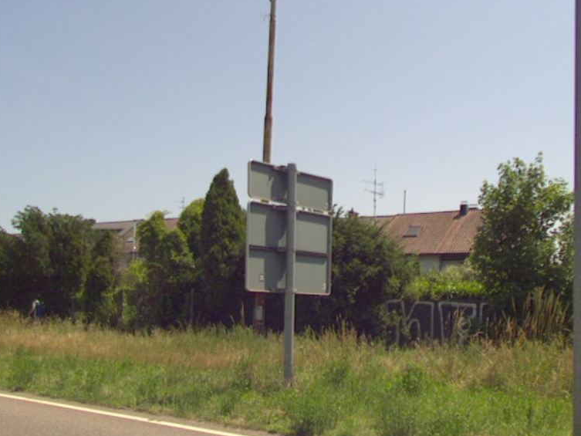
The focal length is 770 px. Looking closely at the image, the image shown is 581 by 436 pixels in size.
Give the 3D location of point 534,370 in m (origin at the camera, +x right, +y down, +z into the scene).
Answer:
(3.38, 2.06, 10.71)

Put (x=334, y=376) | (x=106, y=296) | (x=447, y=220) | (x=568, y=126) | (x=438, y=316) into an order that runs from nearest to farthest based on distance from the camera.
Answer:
(x=568, y=126), (x=334, y=376), (x=438, y=316), (x=106, y=296), (x=447, y=220)

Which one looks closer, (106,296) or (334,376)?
(334,376)

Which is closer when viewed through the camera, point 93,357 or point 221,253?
point 93,357

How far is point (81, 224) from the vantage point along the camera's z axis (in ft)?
99.0

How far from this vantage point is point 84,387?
11.1m

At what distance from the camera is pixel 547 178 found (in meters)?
19.7

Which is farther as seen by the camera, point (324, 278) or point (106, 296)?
point (106, 296)

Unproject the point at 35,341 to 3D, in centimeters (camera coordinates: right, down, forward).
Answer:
(-621, 292, 1837)

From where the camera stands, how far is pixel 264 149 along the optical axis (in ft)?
75.9

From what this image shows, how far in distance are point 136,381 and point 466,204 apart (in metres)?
54.2

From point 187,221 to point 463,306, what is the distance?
10733 millimetres

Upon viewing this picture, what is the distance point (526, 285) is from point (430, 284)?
2.41 meters

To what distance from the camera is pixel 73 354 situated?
16333mm

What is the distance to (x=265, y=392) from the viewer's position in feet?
34.9

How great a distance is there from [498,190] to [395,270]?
11.1ft

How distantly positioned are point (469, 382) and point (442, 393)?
3.63ft

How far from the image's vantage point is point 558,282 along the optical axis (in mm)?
19289

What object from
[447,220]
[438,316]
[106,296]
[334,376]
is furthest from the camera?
[447,220]

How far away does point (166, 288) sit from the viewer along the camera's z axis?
991 inches

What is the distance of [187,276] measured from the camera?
25.1m

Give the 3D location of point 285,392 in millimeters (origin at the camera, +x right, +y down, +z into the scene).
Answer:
(-70, 2352, 10527)

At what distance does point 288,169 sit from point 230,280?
12574 millimetres
